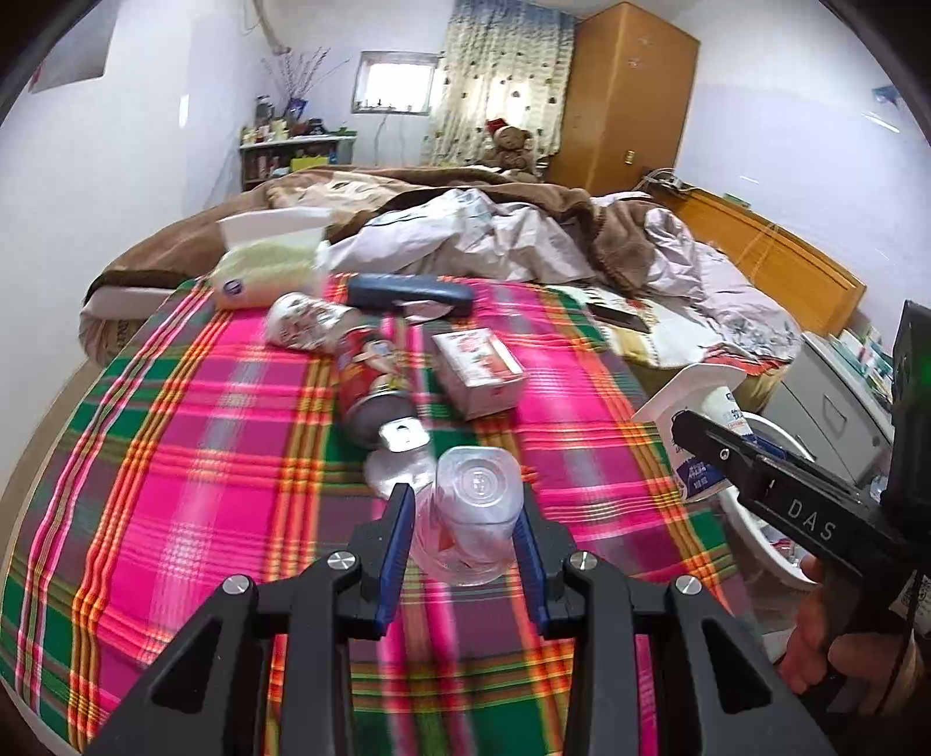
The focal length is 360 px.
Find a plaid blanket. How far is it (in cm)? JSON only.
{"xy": [204, 466], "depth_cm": 19.9}
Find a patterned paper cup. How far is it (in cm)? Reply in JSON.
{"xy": [303, 323], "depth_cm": 30.0}
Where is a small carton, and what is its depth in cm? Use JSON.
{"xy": [480, 373], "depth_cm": 26.7}
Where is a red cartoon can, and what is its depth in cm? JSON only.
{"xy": [373, 384], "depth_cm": 21.5}
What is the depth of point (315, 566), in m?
0.073
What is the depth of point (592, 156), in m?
1.567
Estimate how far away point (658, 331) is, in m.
0.744
